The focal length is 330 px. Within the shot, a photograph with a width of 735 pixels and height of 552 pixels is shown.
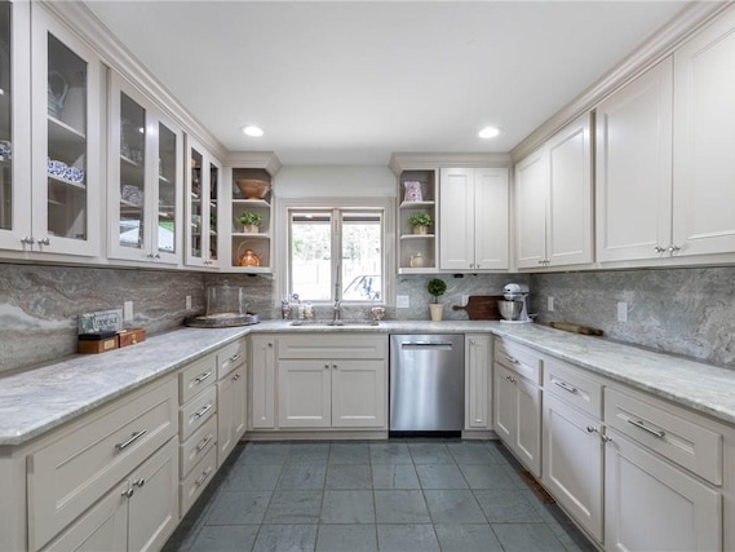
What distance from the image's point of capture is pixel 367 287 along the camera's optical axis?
3.43m

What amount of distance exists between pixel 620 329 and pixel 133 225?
294cm

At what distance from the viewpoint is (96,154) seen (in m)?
1.49

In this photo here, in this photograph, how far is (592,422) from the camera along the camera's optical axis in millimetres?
1603

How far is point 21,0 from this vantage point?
1.14m

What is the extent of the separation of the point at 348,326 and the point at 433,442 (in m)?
1.18

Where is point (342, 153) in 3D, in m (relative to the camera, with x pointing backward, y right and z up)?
(-2.98, -0.22, 1.10)

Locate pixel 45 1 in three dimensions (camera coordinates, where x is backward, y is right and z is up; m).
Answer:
(-1.23, -1.19, 1.01)

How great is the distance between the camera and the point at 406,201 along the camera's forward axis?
3157 mm

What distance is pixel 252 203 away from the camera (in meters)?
3.13

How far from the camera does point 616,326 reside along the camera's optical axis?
219 centimetres

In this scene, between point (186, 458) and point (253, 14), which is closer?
point (253, 14)

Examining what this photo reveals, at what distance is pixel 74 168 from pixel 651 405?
8.19 feet

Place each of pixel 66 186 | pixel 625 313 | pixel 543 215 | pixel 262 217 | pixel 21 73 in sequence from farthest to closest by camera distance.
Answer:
1. pixel 262 217
2. pixel 543 215
3. pixel 625 313
4. pixel 66 186
5. pixel 21 73

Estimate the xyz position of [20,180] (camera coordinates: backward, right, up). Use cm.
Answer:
(-114, -119, 33)

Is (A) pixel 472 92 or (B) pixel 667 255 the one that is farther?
(A) pixel 472 92

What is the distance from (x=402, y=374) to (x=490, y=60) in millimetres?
2210

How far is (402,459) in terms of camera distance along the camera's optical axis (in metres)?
2.49

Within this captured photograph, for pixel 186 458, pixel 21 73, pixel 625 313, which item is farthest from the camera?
pixel 625 313

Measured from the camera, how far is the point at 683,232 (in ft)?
4.70

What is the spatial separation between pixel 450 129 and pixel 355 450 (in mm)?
2563

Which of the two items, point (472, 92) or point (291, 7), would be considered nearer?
point (291, 7)

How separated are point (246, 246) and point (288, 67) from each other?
1.88 metres
